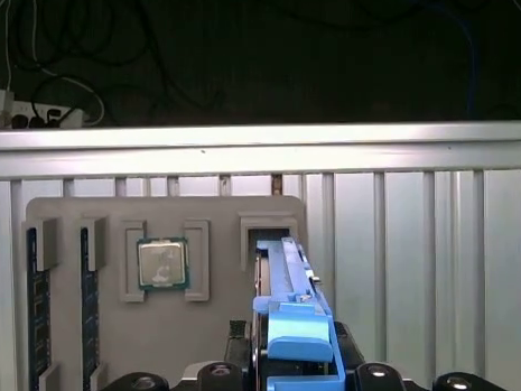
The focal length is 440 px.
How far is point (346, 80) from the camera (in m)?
1.190
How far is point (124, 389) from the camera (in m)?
0.099
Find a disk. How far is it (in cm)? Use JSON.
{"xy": [282, 281], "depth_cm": 17.8}
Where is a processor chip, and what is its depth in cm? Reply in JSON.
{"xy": [161, 262], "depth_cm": 32.0}
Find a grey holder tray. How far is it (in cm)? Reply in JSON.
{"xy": [65, 333], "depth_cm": 32.7}
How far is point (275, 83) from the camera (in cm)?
118.2
